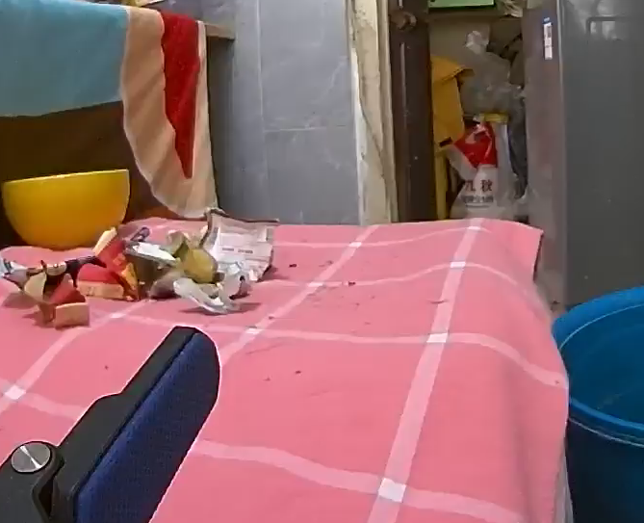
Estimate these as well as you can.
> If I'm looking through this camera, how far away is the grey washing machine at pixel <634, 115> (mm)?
Approximately 1146 mm.
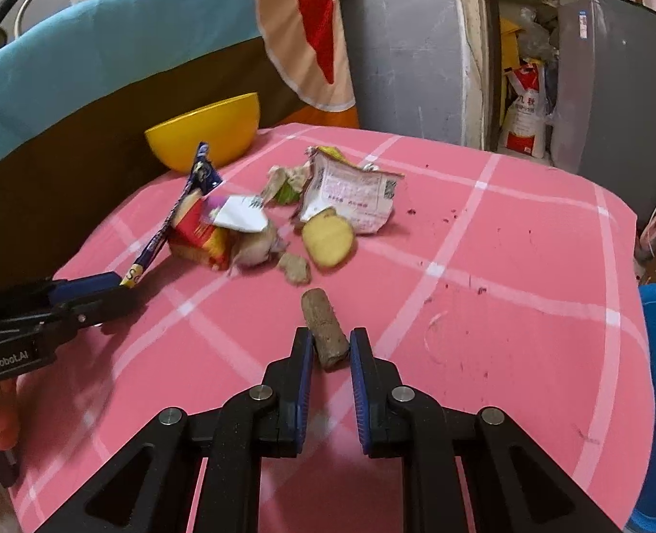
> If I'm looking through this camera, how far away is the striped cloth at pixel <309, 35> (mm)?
Approximately 383 mm.
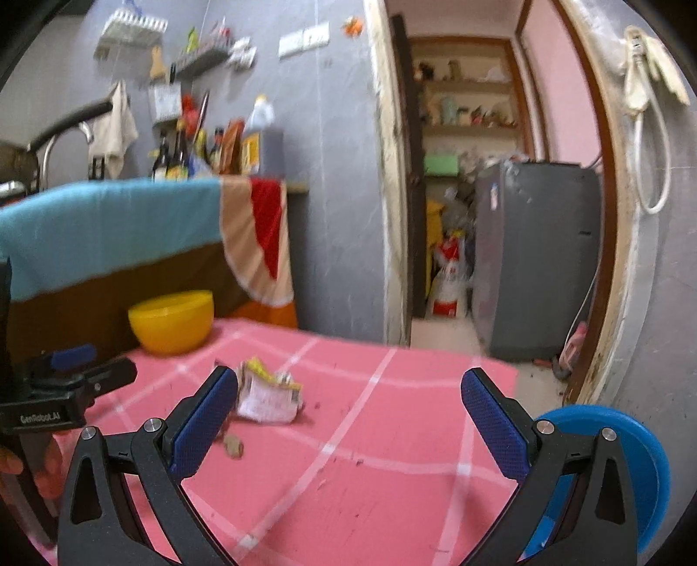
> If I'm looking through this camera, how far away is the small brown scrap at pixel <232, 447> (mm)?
Approximately 179 mm.
